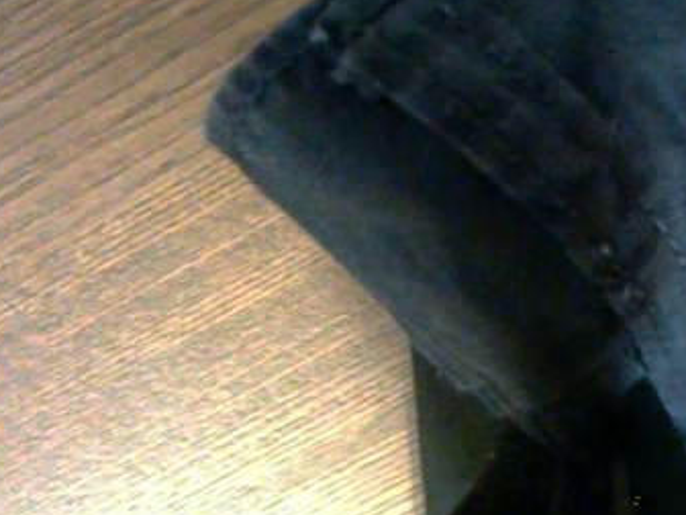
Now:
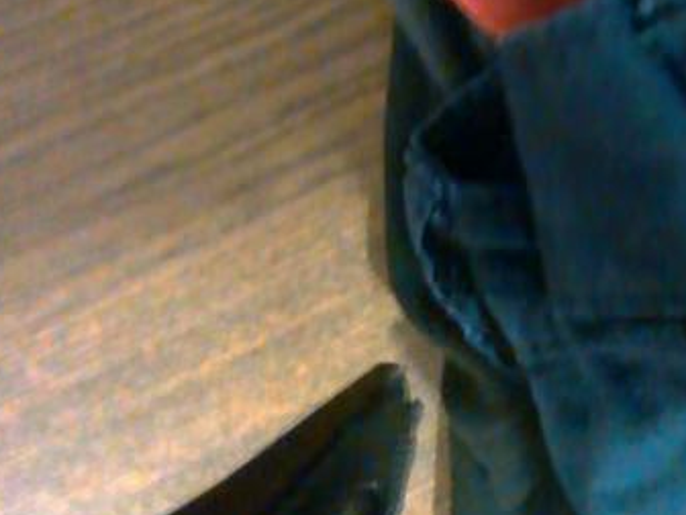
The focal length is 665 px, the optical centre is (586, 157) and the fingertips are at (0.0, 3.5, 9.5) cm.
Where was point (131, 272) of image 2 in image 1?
[139, 182]
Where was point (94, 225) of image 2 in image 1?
[108, 145]
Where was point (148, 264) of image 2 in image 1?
[150, 175]
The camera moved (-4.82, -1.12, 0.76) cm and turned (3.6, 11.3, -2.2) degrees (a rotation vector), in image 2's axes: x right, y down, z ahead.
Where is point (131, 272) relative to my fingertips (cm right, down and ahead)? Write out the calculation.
In image 1: (139, 182)
Lens distortion: small
Corrected for the turn = (139, 182) rotated by (-3.6, -11.3, 2.2) degrees = (-88, 209)
Shift in x = -88 - 131 = -219 px
Pixels from centre = -88 - 586 = -674 px
Depth = (focal length * move right - pixels from centre * move ahead) / shift = (665 * (-4.82) - (-674) * 0.76) / (-219) = (-3205.3 - (-512.24)) / (-219) = -2693.06 / (-219) = 12.3 cm
Right of the camera = (x - centre x) * depth / focal length = (131 - 586) * 12.3 / 665 = -8.4 cm
Down from the camera = (y - centre y) * depth / focal length = (272 - 157) * 12.3 / 665 = 2.1 cm
Offset = (right, down, depth) - fingertips = (-8.4, 2.1, 12.3) - (0.0, 3.5, 9.5) = (-8.4, -1.4, 2.8) cm
Would the fingertips close on that exact spot? no
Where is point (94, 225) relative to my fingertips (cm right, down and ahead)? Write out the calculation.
In image 1: (108, 145)
Lens distortion: small
Corrected for the turn = (108, 145) rotated by (-3.6, -11.3, 2.2) degrees = (-127, 164)
Shift in x = -127 - 94 = -221 px
Pixels from centre = -127 - 586 = -713 px
Depth = (focal length * move right - pixels from centre * move ahead) / shift = (665 * (-4.82) - (-713) * 0.76) / (-221) = (-3205.3 - (-541.88)) / (-221) = -2663.42 / (-221) = 12.1 cm
Right of the camera: about -9.1 cm
Down from the camera: about 1.3 cm
Offset = (right, down, depth) - fingertips = (-9.1, 1.3, 12.1) - (0.0, 3.5, 9.5) = (-9.1, -2.2, 2.6) cm
Would the fingertips close on that exact spot? no
